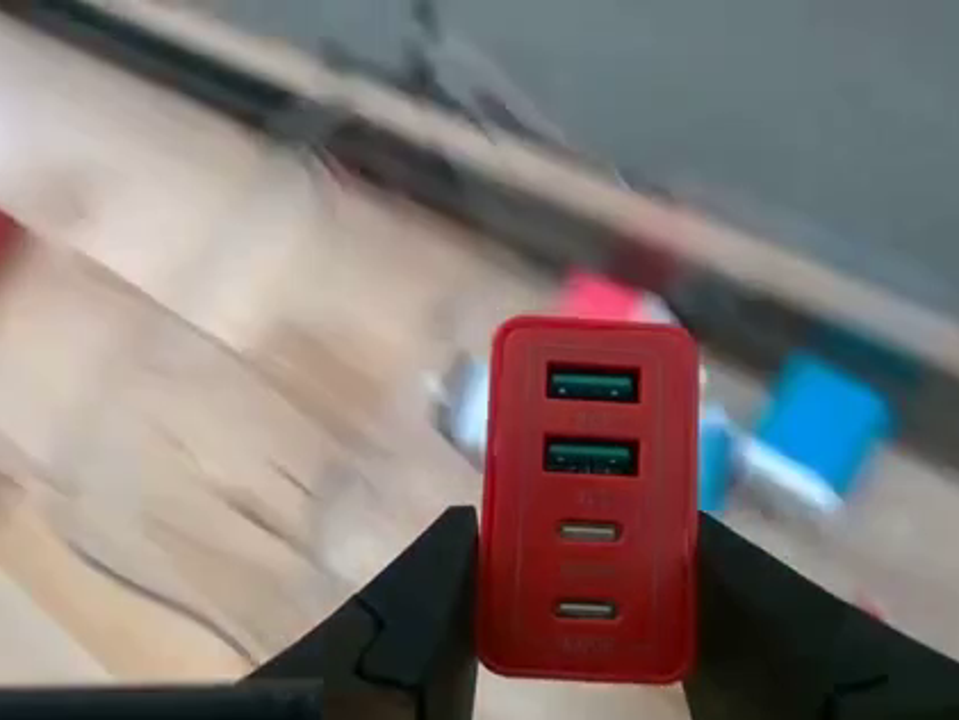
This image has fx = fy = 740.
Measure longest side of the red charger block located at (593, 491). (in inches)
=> 1.8 in
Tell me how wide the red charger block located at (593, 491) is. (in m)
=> 0.026 m
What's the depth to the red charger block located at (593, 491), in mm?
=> 92 mm
